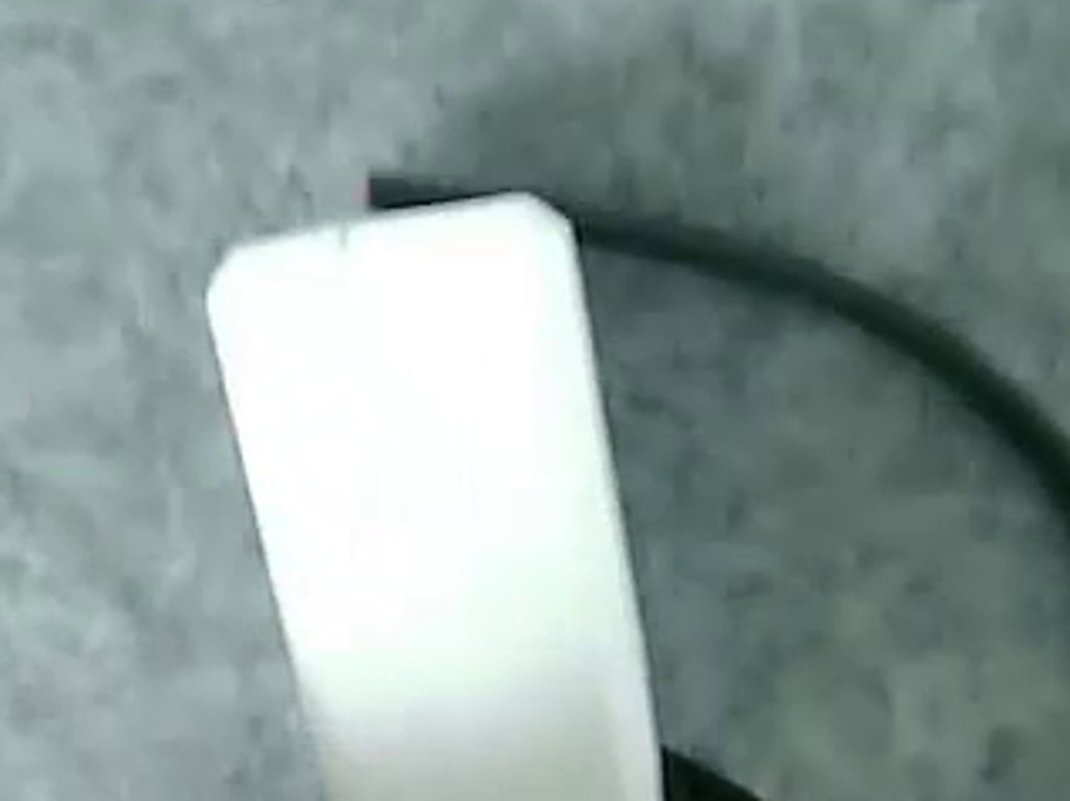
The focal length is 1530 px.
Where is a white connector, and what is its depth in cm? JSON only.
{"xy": [405, 355], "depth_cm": 8.9}
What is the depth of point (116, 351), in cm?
13.0
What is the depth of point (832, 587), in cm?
14.2
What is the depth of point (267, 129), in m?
0.126
